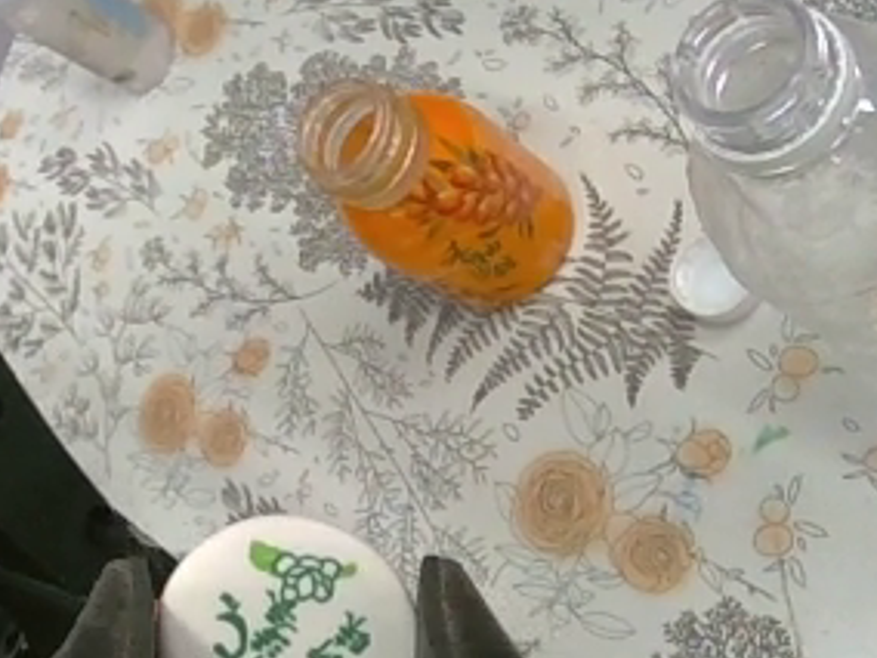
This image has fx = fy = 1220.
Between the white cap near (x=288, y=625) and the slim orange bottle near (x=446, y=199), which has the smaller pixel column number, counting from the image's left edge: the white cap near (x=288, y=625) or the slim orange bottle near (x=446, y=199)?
the white cap
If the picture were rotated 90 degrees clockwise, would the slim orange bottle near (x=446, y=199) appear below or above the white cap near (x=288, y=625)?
below
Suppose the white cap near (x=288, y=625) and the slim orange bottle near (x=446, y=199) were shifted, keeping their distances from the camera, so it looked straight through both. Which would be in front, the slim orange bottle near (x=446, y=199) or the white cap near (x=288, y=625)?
the white cap
